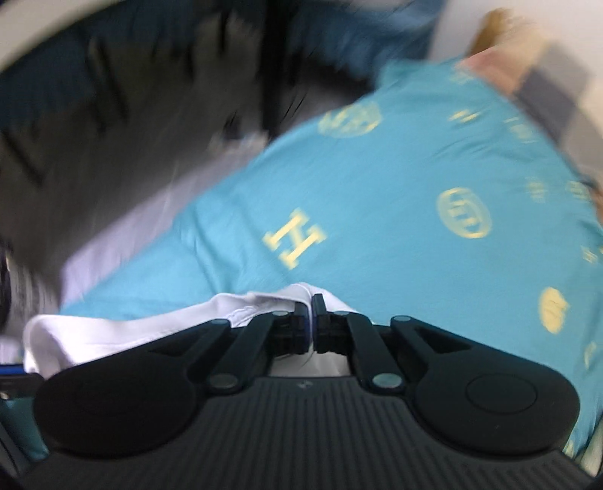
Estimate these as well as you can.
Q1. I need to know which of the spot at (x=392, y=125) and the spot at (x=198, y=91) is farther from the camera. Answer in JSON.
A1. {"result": "spot at (x=198, y=91)"}

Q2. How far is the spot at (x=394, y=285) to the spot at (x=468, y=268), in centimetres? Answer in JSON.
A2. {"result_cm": 10.6}

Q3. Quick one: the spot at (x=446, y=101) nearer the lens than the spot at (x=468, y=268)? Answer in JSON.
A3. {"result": false}

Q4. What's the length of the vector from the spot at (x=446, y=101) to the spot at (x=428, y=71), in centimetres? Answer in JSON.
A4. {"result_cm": 11.3}

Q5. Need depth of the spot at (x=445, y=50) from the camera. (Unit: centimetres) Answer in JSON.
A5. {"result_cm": 86.1}

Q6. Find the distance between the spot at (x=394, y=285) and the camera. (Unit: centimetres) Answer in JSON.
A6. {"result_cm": 27.0}

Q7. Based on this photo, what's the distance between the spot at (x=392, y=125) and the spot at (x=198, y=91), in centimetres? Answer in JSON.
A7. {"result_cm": 88.0}

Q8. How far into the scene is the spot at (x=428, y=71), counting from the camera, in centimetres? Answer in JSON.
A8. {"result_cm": 48.2}

